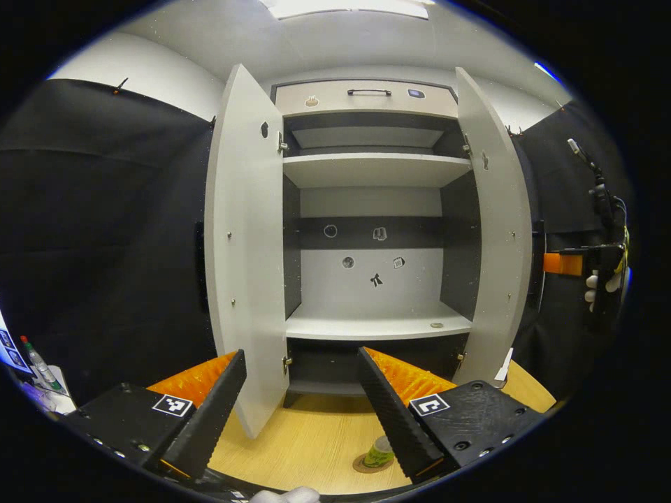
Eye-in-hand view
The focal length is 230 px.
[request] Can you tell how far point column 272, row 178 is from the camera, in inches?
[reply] 16.5in
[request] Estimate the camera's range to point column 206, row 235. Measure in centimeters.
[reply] 23.0cm
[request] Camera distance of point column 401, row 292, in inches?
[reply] 29.4in
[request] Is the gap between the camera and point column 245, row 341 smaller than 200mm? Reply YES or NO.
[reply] NO
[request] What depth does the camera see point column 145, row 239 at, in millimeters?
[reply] 654mm
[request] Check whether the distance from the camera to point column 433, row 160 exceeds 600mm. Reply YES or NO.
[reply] NO
